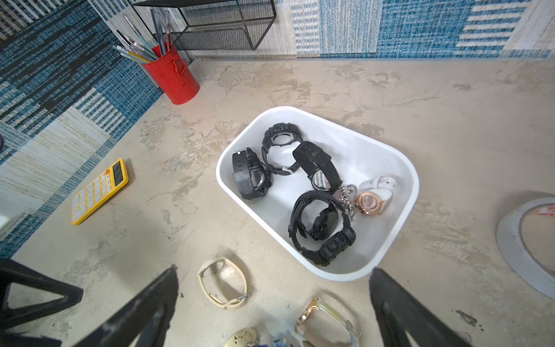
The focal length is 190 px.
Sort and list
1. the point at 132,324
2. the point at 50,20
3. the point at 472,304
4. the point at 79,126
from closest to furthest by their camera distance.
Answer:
the point at 132,324 < the point at 472,304 < the point at 50,20 < the point at 79,126

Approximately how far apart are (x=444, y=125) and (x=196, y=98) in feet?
1.85

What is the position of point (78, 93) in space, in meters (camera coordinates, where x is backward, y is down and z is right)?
(-0.519, -0.195, -0.522)

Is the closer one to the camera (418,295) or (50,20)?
(418,295)

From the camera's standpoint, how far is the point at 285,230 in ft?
0.94

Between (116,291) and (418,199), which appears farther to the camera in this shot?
(116,291)

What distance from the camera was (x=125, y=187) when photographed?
43.8 cm

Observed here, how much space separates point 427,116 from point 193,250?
1.426ft

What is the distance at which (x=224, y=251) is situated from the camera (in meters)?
0.30

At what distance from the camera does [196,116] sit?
508 millimetres

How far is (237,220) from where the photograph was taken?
320mm

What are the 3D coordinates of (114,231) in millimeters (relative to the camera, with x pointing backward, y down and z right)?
(-379, 109, -311)

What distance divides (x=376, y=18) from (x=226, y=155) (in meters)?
0.41

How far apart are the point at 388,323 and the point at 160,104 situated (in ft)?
2.27

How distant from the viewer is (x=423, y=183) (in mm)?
270

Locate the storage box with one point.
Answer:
[375,151]

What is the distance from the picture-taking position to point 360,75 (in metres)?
0.42

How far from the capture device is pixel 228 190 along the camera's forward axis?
0.881 ft
